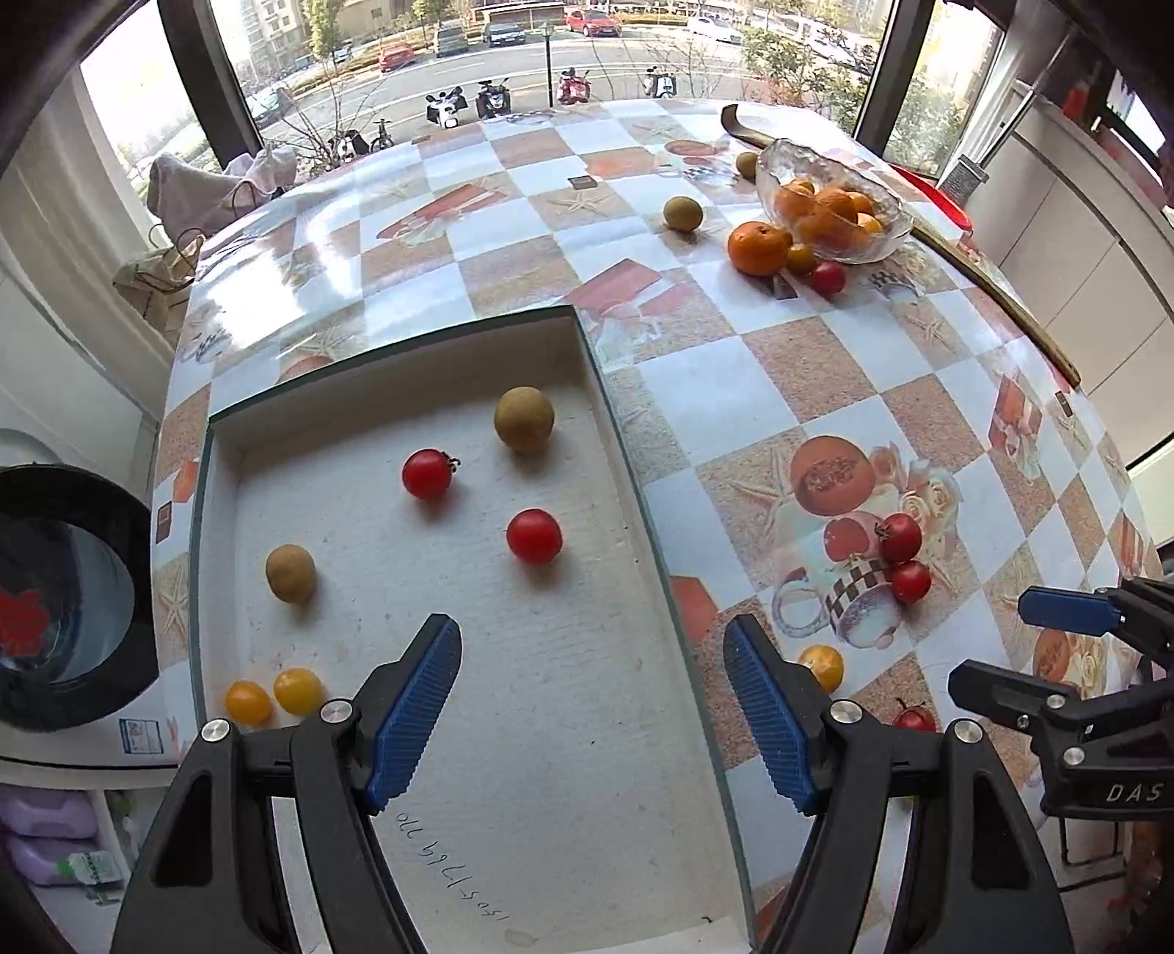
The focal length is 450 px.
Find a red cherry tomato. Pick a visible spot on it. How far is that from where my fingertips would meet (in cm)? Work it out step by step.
Where the fingertips would meet: at (590, 619), depth ~ 13.1 cm
Red cherry tomato: at (532, 534), depth ~ 17.0 cm
Forward = object depth - fingertip depth = 17.0 - 13.1 = 3.9 cm
Right of the fingertips ~ -2.2 cm
Down from the fingertips ~ -2.2 cm
Total distance = sqrt(forward**2 + right**2 + down**2) = sqrt(3.9**2 + (-2.2)**2 + (-2.2)**2) = 5.0 cm
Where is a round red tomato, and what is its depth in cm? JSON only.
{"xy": [899, 534], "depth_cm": 17.1}
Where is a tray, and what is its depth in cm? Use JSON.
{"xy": [569, 783], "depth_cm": 15.0}
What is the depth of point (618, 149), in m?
0.32
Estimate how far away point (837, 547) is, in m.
0.19
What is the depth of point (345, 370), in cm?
19.0
